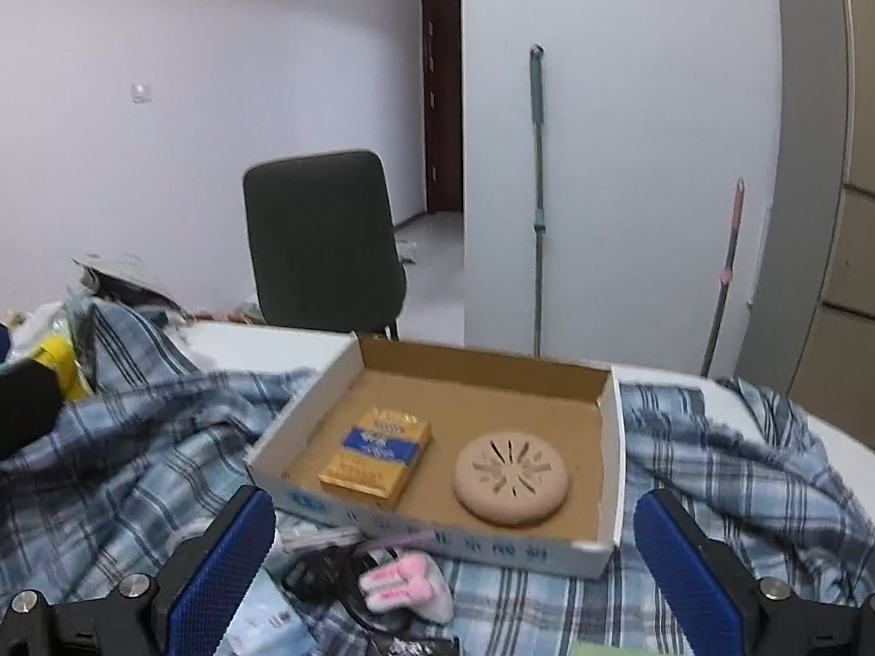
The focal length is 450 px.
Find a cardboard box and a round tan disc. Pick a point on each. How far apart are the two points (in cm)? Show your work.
Cardboard box: at (471, 394), depth ≈ 40.6 cm
Round tan disc: at (508, 477), depth ≈ 30.3 cm
Gap across the image ≈ 5.5 cm
Depth gap = 40.6 - 30.3 = 10.3 cm
Straight-line distance = √(gap across the image² + depth gap²) = √(5.5² + 10.3²) = 11.7 cm
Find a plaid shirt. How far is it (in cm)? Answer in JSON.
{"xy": [144, 460], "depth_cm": 29.7}
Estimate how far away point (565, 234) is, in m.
1.313
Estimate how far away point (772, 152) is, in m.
0.942
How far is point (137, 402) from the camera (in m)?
0.315
